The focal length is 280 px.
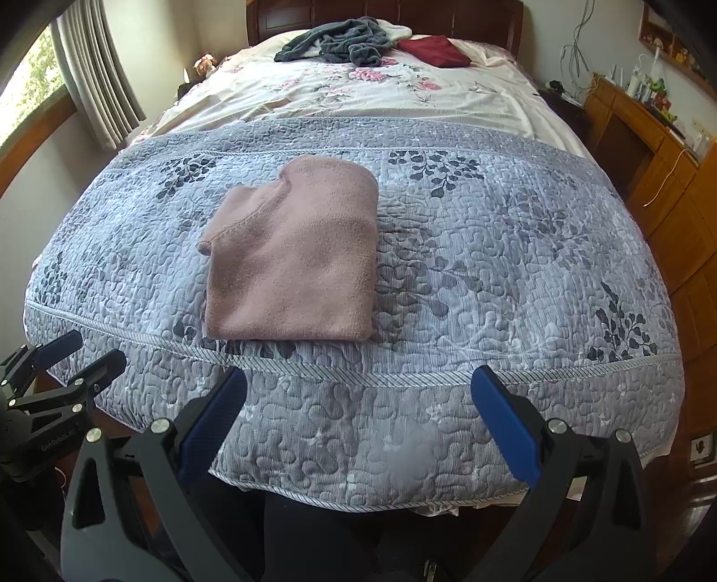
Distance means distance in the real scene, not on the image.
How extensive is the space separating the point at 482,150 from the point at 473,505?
0.657 meters

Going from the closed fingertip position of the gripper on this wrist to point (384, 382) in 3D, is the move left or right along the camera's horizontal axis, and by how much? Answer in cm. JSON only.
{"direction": "right", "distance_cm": 2.8}

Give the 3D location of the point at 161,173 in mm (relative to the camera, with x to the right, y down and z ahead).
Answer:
(-521, -319, 534)

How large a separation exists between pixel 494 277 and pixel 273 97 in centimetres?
86.9

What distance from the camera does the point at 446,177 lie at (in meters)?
0.473

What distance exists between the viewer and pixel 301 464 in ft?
0.842

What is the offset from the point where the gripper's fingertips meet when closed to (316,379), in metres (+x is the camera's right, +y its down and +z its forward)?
(-0.050, 0.062, 0.174)

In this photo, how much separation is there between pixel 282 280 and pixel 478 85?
3.553 ft

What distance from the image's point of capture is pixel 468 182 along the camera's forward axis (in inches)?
18.01

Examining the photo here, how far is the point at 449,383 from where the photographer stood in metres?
0.289

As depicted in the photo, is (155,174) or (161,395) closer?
(161,395)

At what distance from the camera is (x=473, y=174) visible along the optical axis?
1.549 ft

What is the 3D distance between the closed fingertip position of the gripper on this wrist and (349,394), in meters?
0.192

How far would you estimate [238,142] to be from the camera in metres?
0.584

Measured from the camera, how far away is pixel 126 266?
0.376 m

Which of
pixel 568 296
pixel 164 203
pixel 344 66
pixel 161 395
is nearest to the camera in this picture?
pixel 161 395

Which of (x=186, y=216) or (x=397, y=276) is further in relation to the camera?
(x=186, y=216)

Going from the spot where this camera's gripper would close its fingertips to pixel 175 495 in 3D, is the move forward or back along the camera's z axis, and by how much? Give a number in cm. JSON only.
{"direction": "back", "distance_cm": 8.7}

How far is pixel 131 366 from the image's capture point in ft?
0.989

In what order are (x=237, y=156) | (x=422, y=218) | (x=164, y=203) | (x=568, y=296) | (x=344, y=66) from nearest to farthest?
1. (x=568, y=296)
2. (x=422, y=218)
3. (x=164, y=203)
4. (x=237, y=156)
5. (x=344, y=66)

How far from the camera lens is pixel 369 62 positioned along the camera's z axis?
848 millimetres

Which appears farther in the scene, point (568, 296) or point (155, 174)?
point (155, 174)

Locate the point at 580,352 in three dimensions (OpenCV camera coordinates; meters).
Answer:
(0.304, 0.080, 0.281)

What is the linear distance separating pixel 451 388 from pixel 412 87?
3.124ft

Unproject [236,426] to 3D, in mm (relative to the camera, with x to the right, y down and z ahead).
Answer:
(-145, 157, 275)

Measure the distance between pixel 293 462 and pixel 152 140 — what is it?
38.99 inches

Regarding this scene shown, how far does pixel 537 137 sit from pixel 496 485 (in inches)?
33.93
